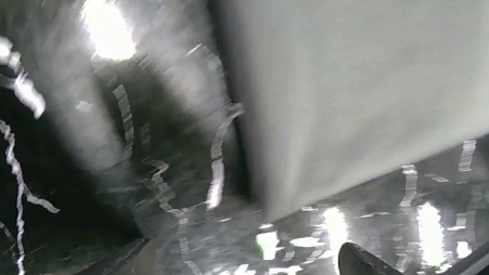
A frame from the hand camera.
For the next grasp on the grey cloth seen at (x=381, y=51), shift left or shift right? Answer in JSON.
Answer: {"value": "right"}
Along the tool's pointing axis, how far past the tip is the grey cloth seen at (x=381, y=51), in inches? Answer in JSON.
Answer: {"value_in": 2.6}
